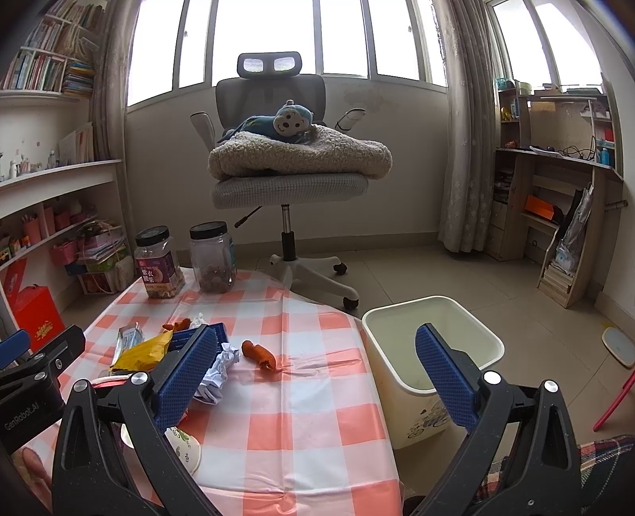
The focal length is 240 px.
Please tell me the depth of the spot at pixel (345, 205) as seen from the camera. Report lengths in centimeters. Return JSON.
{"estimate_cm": 142.5}
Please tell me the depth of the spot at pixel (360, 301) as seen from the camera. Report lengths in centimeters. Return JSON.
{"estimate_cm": 98.4}
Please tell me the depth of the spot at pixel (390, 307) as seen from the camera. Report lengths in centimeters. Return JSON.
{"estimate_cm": 47.6}
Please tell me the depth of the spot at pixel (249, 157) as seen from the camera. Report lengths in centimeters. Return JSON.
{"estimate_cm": 59.4}
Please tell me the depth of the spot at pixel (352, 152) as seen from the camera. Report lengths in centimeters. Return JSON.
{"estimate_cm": 65.2}
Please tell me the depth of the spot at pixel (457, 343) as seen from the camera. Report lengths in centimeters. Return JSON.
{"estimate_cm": 44.8}
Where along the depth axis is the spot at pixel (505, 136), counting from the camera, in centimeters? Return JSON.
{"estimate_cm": 123.5}
